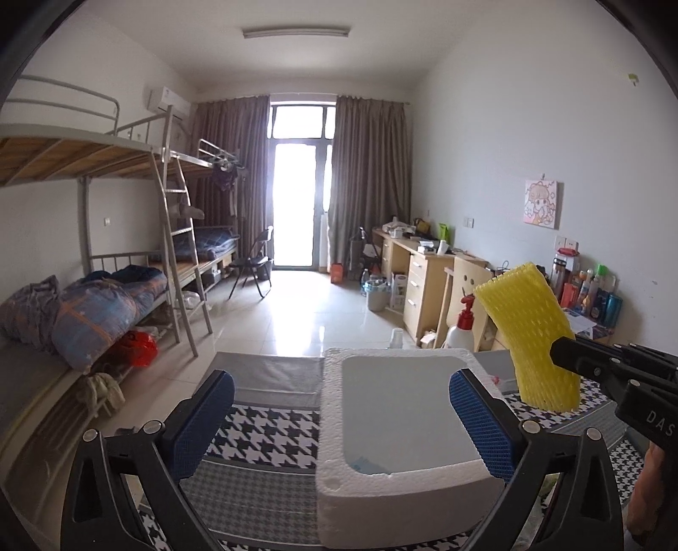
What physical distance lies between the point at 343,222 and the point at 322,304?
1387 mm

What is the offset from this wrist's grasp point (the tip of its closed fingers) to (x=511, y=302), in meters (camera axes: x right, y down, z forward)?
(0.118, -0.030, 0.022)

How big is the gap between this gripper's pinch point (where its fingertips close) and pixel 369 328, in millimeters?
2194

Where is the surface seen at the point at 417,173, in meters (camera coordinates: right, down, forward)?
(1.038, -1.658, 3.180)

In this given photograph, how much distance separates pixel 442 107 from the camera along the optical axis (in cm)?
223.1

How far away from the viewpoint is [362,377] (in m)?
0.274

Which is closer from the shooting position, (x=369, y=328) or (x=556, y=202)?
(x=556, y=202)

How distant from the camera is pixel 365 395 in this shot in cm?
28.0

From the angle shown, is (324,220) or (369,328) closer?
(369,328)

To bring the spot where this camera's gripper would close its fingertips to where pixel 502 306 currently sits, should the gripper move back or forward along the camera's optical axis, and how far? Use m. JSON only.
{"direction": "forward", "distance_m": 0.030}

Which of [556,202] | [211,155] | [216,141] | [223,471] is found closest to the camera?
[223,471]

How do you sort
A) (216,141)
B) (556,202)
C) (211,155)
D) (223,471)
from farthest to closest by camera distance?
(216,141) → (211,155) → (556,202) → (223,471)

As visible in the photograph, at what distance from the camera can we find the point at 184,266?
6.946 ft

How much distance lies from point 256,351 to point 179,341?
0.665 meters

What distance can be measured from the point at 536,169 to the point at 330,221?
2.743 m

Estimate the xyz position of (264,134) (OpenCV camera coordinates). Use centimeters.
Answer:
(-106.7, -223.3, 301.1)

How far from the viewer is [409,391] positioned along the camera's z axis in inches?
11.12

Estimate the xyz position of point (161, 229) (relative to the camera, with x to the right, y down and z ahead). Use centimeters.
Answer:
(-121.4, -44.6, 142.4)

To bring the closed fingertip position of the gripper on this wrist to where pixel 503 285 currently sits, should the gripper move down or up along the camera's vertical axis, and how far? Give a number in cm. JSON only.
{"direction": "up", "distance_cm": 4.2}

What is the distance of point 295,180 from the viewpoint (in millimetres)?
3451

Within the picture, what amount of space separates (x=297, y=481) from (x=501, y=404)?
28.7 cm

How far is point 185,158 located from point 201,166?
15.61 inches

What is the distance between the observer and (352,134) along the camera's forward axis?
3148 mm

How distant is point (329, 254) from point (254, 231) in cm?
111.0

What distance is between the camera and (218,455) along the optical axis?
11.02 inches

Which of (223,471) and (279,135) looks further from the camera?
(279,135)

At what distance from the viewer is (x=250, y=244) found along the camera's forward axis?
3440mm
